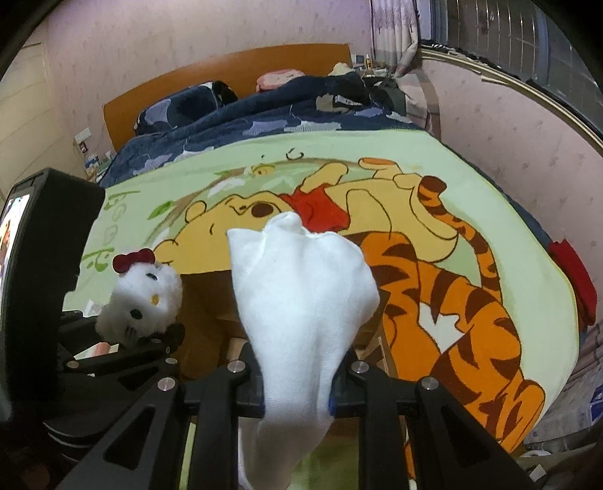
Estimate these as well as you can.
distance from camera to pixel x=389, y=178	0.600 meters.
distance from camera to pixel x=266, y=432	0.078 meters.
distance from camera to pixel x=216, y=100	1.205 meters.
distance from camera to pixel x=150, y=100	1.102 meters.
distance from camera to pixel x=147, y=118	1.116 meters.
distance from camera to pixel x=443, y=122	1.083 meters.
